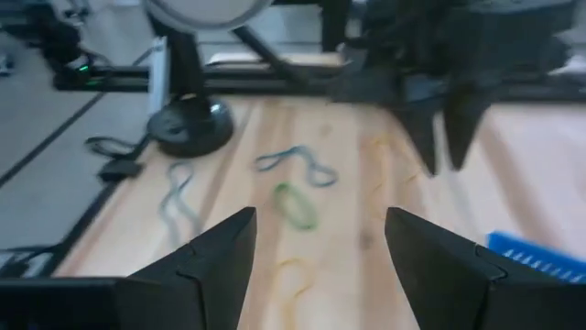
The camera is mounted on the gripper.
Along the camera's viewing axis, pixel (x=233, y=152) is 439 millimeters out.
Along the camera's viewing axis, pixel (x=451, y=260) is 69 millimeters out.
Along the camera's viewing axis, pixel (x=208, y=251) is 70 millimeters out.
Along the camera's viewing axis, pixel (x=47, y=110) is 2101 millimeters out.
Along the camera's viewing axis, pixel (x=457, y=187) is 373 millimeters out.
Along the camera's viewing axis, pixel (x=407, y=84) is 221 millimeters out.
Judging by eye, pixel (x=229, y=132) is 456 millimeters from the camera.
Between pixel (x=208, y=251) and pixel (x=407, y=84), the distance is 201 millimeters.
